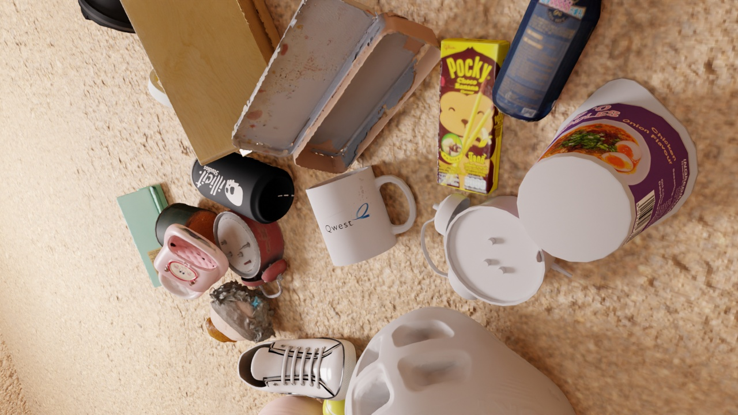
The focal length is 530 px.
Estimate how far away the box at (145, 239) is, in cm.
99.3
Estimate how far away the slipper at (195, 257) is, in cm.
82.6
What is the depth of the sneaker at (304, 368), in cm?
79.7
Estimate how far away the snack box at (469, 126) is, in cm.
52.6
